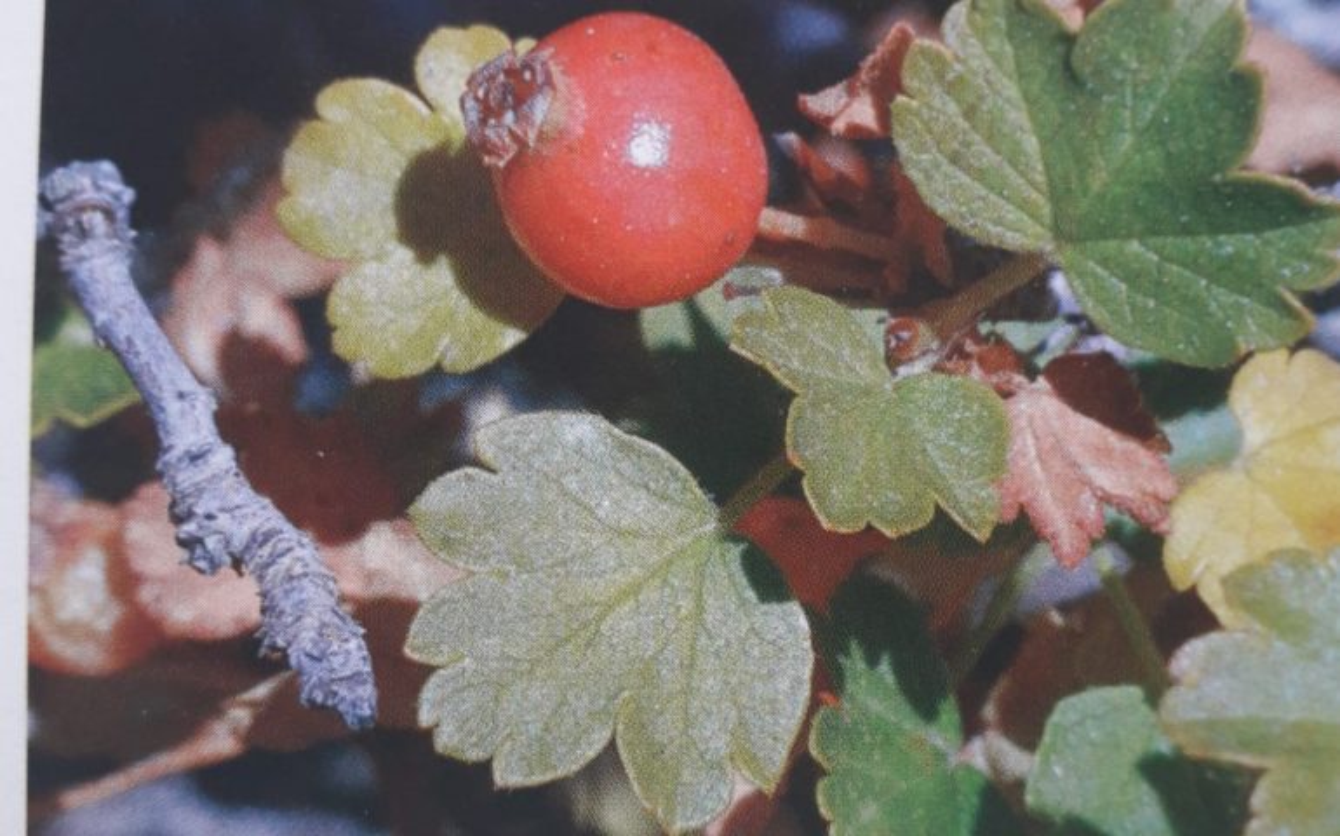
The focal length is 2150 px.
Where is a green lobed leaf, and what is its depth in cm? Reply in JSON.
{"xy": [409, 222], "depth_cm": 7.2}
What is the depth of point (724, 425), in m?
0.075
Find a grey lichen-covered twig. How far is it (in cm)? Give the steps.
Position in the image: (204, 455)
Edge pixels: (53, 173), (355, 727)
Size in the image = sqrt((355 - 53)^2 + (727 - 173)^2) = 631 px
Actual size ≈ 2.2 cm
Depth = focal length * actual size / size in the image = 2150 * 2.2 / 631 = 7.5 cm
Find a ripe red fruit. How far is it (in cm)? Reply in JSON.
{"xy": [622, 159], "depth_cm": 6.3}
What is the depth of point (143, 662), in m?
0.079
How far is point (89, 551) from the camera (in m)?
0.078
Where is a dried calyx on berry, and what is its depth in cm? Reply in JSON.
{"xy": [507, 105], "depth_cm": 6.3}
